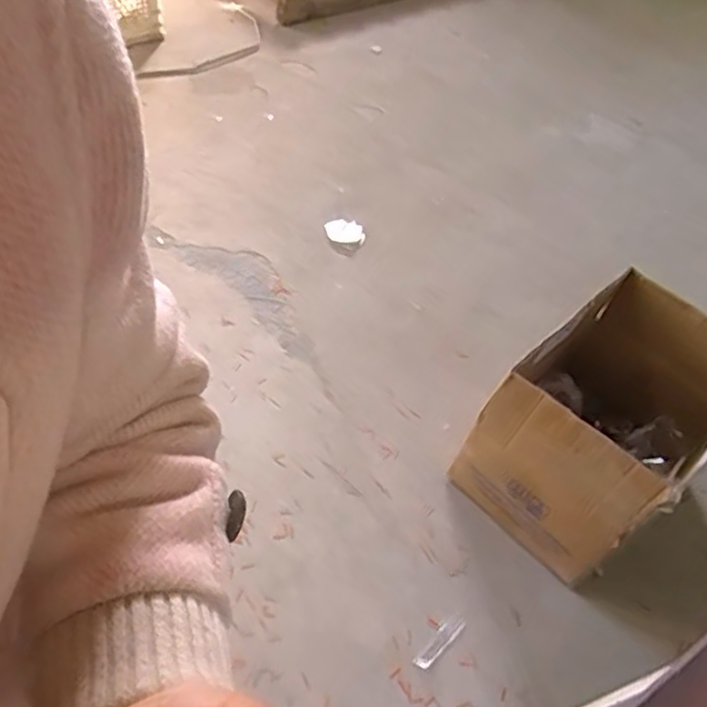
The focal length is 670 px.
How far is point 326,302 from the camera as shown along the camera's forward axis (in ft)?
4.771

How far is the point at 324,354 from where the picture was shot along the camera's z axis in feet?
4.436

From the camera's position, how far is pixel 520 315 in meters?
1.541

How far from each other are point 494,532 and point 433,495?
0.116m

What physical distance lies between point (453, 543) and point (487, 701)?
23.8 centimetres

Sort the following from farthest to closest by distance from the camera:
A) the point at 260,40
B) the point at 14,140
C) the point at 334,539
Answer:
the point at 260,40 > the point at 334,539 > the point at 14,140

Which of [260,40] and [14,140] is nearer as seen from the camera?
[14,140]

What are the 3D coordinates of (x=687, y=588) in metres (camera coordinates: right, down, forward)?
(0.545, 0.388, 1.171)

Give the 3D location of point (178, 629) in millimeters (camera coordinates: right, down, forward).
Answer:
(-70, 110, 260)

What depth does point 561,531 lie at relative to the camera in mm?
1081

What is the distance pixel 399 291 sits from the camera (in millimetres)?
1519

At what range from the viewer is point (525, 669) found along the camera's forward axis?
103.4 centimetres

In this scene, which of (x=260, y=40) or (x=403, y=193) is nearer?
(x=403, y=193)

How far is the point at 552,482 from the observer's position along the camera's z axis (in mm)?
1043

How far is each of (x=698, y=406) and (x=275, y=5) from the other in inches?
72.18

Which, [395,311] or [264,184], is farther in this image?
[264,184]

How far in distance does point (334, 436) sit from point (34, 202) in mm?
1082

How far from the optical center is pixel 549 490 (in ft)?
3.453

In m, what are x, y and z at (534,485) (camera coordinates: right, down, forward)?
(0.275, 0.203, 1.066)

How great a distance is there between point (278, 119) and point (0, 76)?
1.805 m

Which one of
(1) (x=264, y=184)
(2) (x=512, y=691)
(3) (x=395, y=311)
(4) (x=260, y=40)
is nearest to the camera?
(2) (x=512, y=691)

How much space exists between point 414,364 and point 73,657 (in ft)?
3.872

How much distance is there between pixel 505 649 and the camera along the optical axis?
3.455 feet
